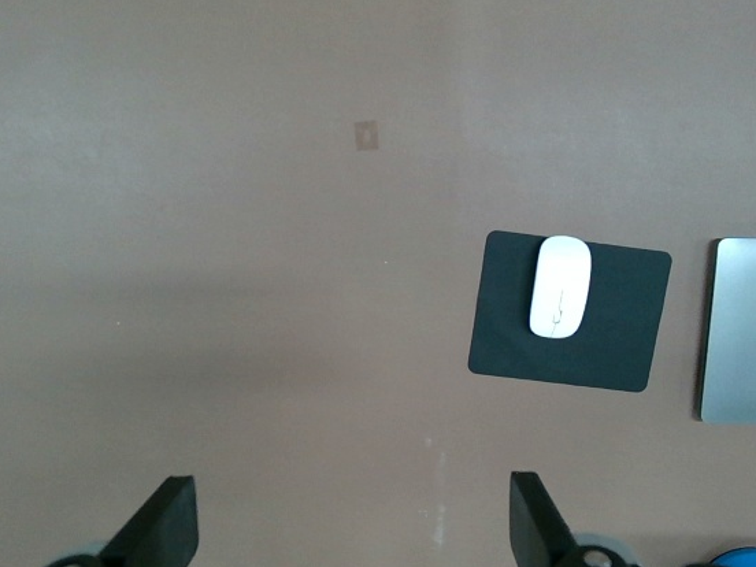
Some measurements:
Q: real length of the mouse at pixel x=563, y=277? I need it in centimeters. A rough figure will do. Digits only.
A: 11
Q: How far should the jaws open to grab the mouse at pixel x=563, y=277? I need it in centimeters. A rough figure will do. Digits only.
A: 6
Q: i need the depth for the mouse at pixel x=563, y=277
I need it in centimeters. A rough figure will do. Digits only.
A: 57
